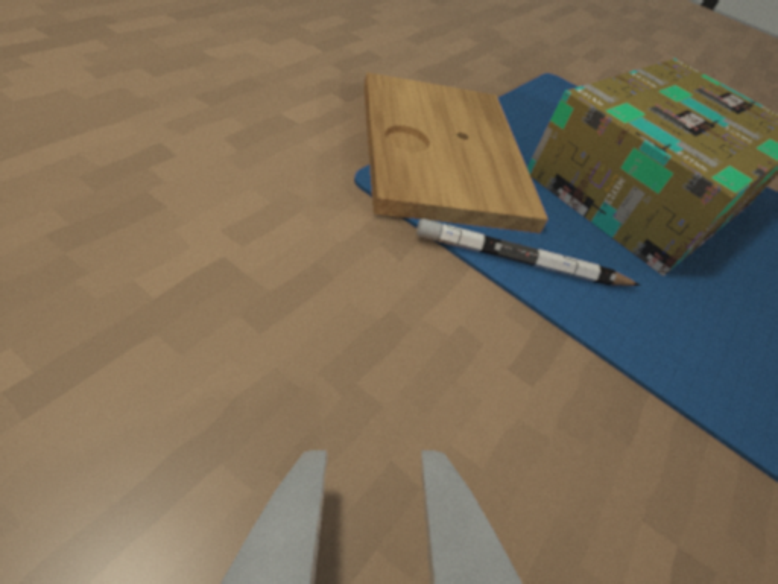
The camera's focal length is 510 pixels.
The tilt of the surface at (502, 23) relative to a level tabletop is 0°.
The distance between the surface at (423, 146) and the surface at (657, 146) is 12.3 centimetres.
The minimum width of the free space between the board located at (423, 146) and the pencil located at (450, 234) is 0.7 centimetres.
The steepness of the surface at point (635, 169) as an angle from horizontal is 90°.
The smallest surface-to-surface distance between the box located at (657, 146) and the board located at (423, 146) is 0.6 centimetres.
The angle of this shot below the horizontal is 47°.
